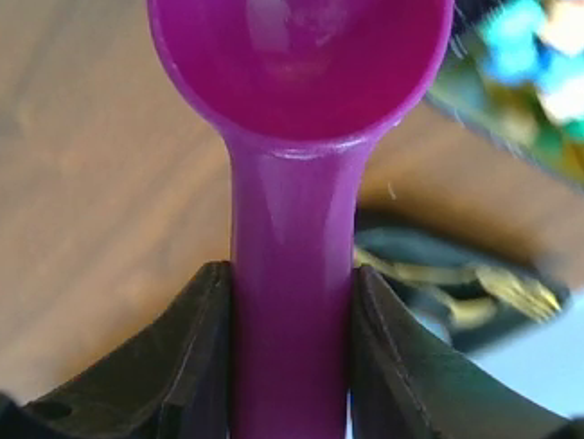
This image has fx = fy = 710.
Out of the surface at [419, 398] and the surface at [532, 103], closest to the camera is the surface at [419, 398].
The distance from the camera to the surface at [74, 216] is 320 mm.
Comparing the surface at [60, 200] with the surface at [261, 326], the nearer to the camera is the surface at [261, 326].
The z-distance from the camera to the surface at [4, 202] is 301 mm.
